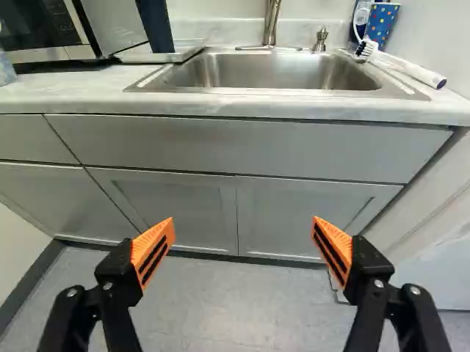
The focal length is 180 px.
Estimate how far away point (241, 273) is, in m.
0.94
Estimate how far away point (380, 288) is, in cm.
10.0
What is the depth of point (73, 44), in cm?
45.7
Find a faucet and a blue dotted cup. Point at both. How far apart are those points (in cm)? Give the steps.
Faucet: pixel (269, 26), depth: about 70.2 cm
Blue dotted cup: pixel (382, 17), depth: about 54.8 cm
Difference in the image plane: about 36.1 cm
Depth difference = 70.2 - 54.8 = 15.4 cm
Total distance = sqrt(difference in the image plane^2 + depth difference^2) = sqrt(36.1^2 + 15.4^2) = 39.2 cm
